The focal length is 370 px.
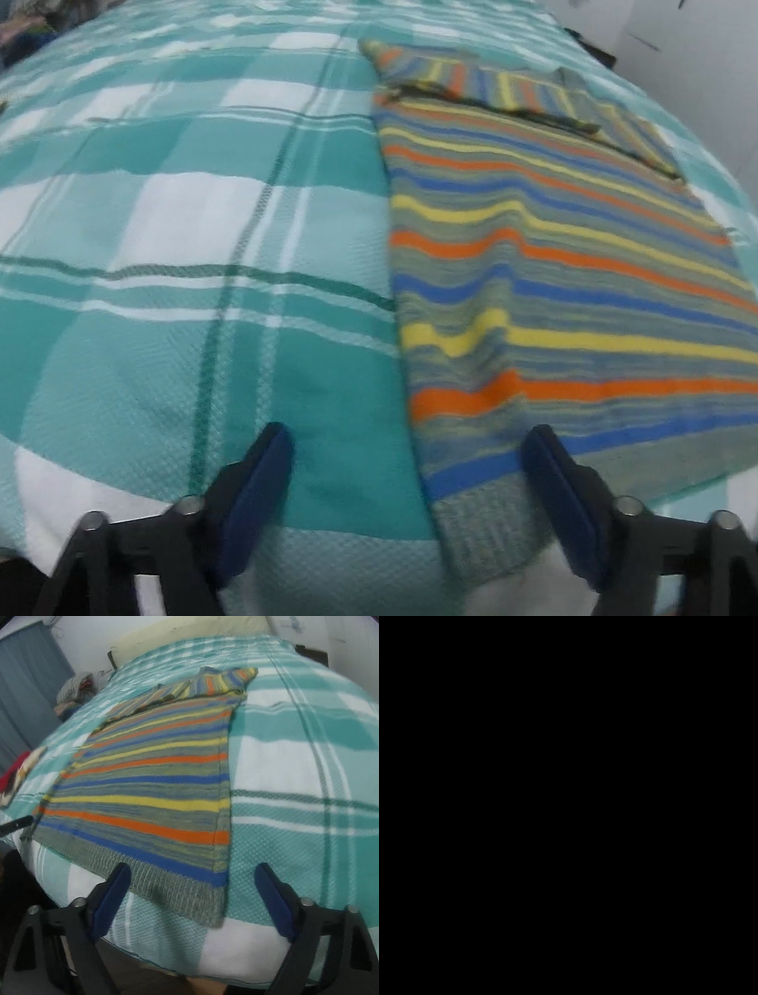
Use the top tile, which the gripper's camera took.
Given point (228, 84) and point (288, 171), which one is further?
point (228, 84)

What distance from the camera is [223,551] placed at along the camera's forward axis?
0.206 feet

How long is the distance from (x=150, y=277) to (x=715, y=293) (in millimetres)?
364

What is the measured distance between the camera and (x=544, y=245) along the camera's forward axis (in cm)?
18.7

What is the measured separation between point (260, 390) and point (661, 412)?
0.177 metres

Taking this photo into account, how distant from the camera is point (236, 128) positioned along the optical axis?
223 millimetres

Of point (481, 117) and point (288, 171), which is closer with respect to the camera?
point (288, 171)

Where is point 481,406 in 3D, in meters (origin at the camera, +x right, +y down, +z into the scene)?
(0.036, 0.035, 0.126)

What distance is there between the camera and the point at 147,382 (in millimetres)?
116

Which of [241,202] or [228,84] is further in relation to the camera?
[228,84]

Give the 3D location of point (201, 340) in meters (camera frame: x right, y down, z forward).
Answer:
(-0.067, 0.011, 0.130)

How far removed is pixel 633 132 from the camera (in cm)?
35.6

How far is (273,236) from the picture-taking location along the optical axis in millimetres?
167

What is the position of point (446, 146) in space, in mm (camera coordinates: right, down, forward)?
(44, -111, 236)

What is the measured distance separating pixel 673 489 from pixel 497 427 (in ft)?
0.330

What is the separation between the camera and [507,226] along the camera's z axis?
0.614 ft

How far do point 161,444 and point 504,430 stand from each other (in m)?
0.118

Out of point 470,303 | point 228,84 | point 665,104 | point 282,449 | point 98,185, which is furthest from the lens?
point 665,104

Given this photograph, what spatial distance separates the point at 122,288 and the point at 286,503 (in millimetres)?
115

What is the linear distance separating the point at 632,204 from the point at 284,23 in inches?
20.18

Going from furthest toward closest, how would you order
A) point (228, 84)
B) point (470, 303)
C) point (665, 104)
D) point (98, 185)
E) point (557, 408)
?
1. point (665, 104)
2. point (228, 84)
3. point (98, 185)
4. point (470, 303)
5. point (557, 408)

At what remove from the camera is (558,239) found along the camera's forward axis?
192 millimetres

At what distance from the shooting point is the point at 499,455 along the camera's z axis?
11.6cm
